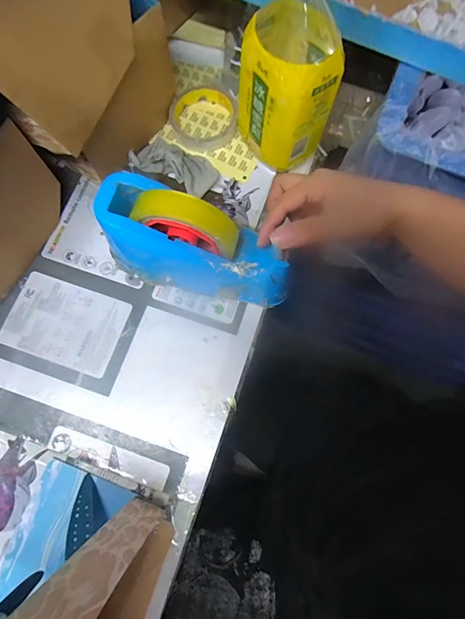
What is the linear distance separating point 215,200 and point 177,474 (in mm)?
320

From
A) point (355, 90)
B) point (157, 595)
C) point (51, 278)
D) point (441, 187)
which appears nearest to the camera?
point (157, 595)

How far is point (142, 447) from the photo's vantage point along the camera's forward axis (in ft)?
1.16

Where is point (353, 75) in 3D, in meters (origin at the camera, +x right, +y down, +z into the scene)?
(0.172, -0.335, 0.485)

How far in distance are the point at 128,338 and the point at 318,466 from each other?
292 mm

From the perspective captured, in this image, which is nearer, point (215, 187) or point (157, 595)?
point (157, 595)

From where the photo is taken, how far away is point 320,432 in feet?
1.50

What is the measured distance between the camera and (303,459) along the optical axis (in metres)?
0.46

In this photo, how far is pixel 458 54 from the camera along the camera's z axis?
1.093 ft

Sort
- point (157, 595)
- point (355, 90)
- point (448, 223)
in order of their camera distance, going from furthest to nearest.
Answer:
point (355, 90)
point (157, 595)
point (448, 223)

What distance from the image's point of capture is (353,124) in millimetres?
468

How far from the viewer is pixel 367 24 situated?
0.34 m

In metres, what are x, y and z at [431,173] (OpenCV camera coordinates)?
(0.202, -0.139, 0.345)

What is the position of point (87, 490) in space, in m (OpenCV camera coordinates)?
(-0.144, 0.180, 0.338)

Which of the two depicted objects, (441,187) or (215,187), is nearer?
(441,187)

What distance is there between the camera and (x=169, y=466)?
0.35 meters

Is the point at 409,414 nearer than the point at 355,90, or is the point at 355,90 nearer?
the point at 409,414

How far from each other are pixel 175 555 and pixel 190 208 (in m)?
0.33

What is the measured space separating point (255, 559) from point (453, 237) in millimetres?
460

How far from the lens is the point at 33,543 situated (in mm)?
331

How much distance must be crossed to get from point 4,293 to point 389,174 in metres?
0.45

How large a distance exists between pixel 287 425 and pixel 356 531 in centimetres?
15.9

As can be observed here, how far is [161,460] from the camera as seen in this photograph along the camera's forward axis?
352mm
